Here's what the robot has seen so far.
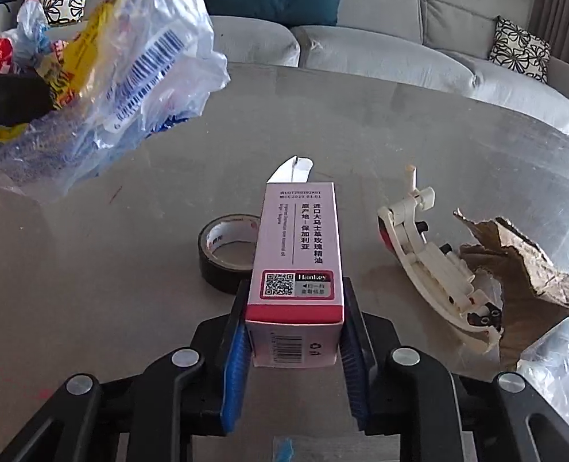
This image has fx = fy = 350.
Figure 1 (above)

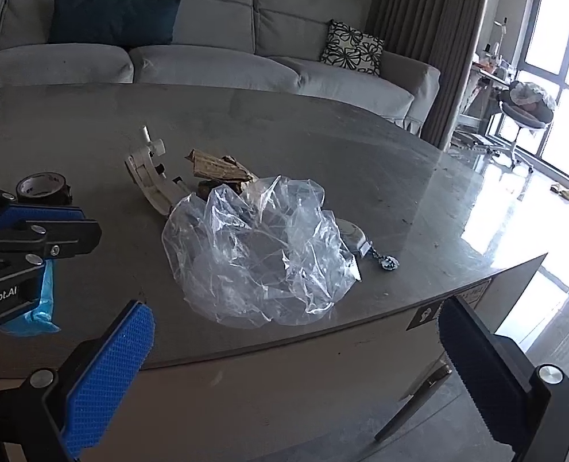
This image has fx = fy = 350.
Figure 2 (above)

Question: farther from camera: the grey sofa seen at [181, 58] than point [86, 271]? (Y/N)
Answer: Y

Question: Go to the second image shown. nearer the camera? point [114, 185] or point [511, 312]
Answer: point [114, 185]

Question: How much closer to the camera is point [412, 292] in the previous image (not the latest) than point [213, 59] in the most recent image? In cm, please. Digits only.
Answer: 106.0

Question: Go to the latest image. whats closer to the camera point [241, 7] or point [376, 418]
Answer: point [376, 418]

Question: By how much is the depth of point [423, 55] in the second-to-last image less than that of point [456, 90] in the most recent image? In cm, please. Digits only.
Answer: 64.6

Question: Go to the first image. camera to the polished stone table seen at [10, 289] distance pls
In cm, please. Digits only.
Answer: 15.0

